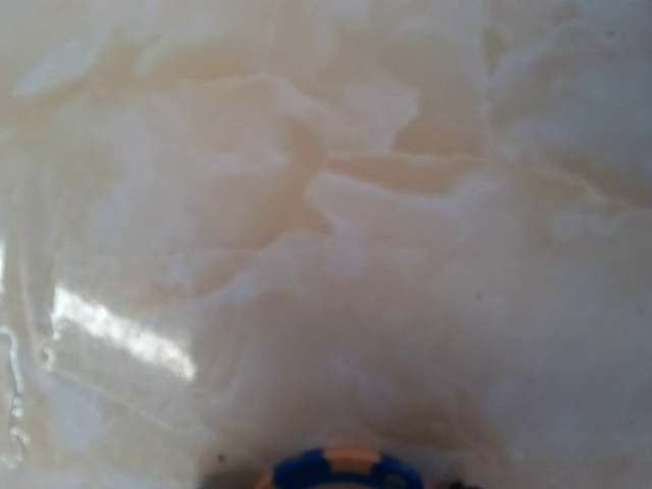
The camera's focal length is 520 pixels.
Please report the distance between the lens and point (596, 291). A rough figure will do.
Answer: 87 millimeters
Please report the distance between the lens and point (227, 219). A rough figure will do.
Answer: 86 millimeters
Please report the distance between the lens and point (500, 264). A rough figure will do.
Answer: 86 millimeters
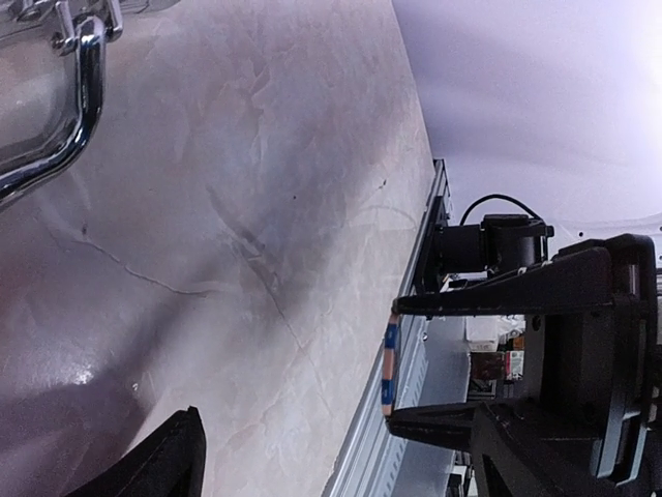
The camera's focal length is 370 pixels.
Please report the distance between the lens and point (484, 93). A rough figure will do.
Answer: 506 millimeters
Please report the distance between the lens and point (385, 123). A rough figure will do.
Answer: 335 millimeters
Please report the distance between the lens and point (588, 274). A rough figure will do.
Answer: 108 millimeters
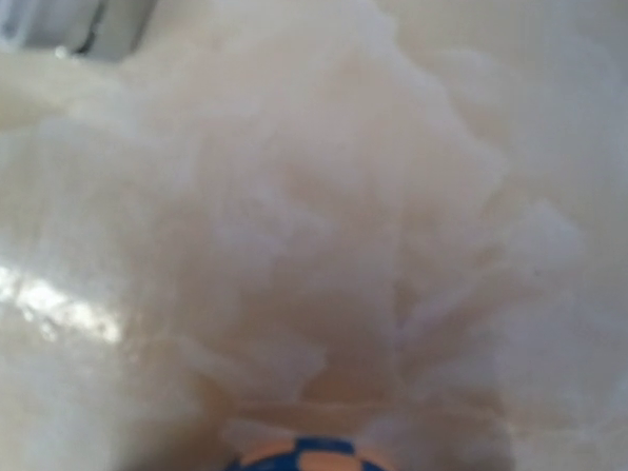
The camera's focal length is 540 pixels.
Please report the distance between the lens and point (593, 407). A rough figure will do.
Answer: 89 millimeters
Please report the distance between the lens and point (491, 426). A rough figure will do.
Answer: 90 millimeters
Please report the distance between the lens and point (538, 179). A rough figure will do.
Answer: 80 millimeters
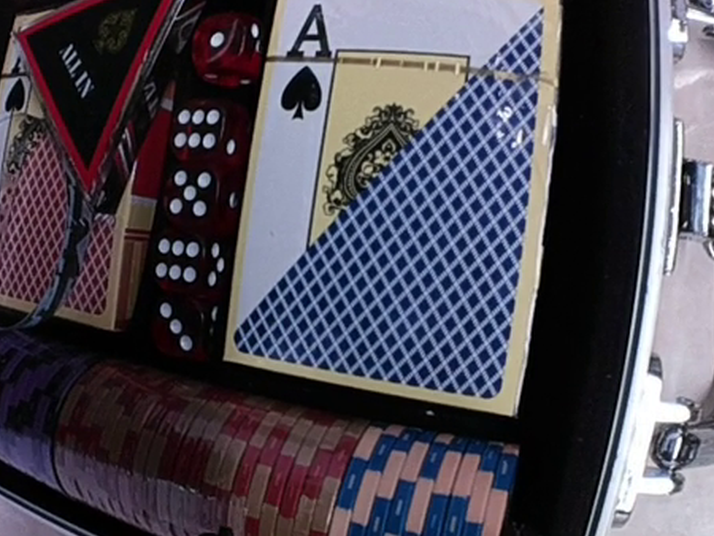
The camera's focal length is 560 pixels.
Please report the distance between the lens and point (581, 5). A rough figure will do.
Answer: 101 millimeters
Please report the distance between the lens and point (602, 522). A rough figure will do.
Answer: 91 millimeters
Please report the distance between the lens and point (103, 232). A rough figure will do.
Answer: 131 millimeters
